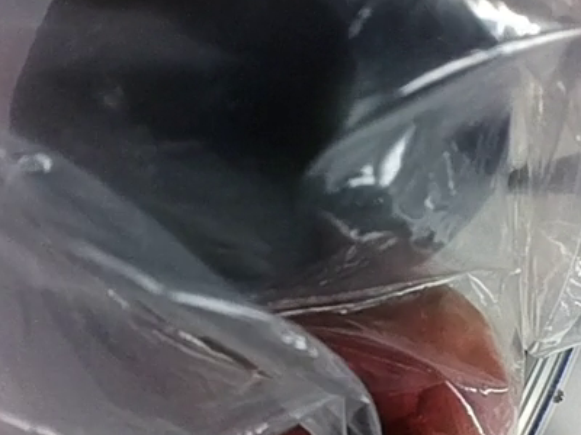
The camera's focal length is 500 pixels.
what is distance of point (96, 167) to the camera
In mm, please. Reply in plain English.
The estimated depth of point (96, 167) from the camera is 103 mm.
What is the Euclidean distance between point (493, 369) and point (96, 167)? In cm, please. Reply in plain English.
The direct distance between point (493, 369) and point (96, 167) works out to 9.9 cm.
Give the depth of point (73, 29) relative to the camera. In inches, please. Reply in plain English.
Seen from the camera, point (73, 29) lies at a depth of 3.7 in.
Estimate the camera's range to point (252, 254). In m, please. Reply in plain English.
The distance from the camera to point (252, 254) is 0.125 m.
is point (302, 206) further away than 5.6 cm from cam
Yep.
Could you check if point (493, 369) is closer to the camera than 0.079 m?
Nope.
